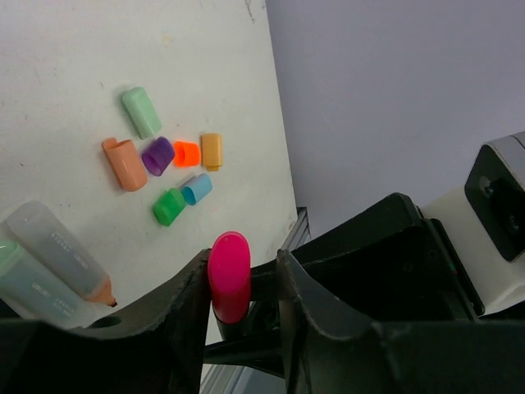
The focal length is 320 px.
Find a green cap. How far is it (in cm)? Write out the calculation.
Pixel: (170, 204)
Endpoints: (157, 220), (180, 192)
Size in the image = √((180 − 157)² + (220 − 192)²) = 36 px
Actual size ≈ 3.6 cm
Distance = focal length × actual size ÷ size in the image = 320 × 3.6 ÷ 36 = 32.0 cm
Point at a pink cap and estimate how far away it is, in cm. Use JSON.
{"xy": [228, 262], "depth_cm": 12.1}
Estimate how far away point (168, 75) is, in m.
0.334
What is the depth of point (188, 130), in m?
0.364
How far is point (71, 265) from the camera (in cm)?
21.4
